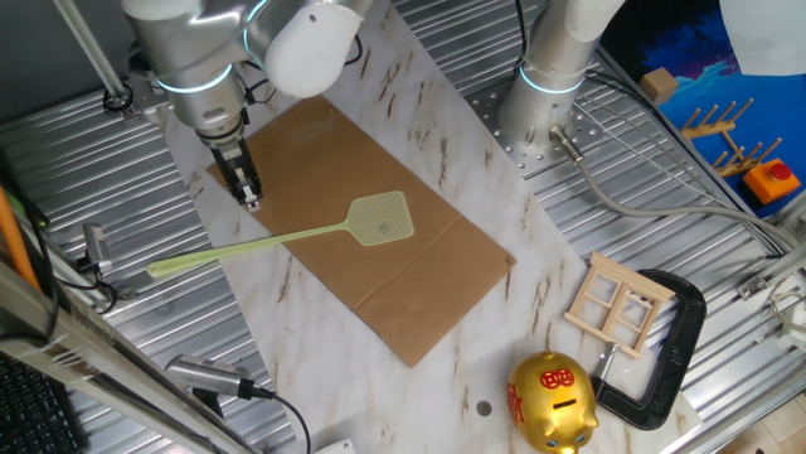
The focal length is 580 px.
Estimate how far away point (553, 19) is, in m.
0.953
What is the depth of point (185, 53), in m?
0.695
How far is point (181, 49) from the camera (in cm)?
68.9
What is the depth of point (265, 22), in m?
0.661
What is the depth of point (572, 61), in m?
1.008
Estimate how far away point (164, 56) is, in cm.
69.4
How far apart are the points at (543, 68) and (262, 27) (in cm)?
55.9
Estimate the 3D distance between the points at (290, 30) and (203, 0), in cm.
11.0
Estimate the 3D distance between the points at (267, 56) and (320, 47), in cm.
6.1
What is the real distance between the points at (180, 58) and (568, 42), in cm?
61.6
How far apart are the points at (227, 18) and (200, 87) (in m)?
0.109
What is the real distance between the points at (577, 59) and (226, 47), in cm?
59.5
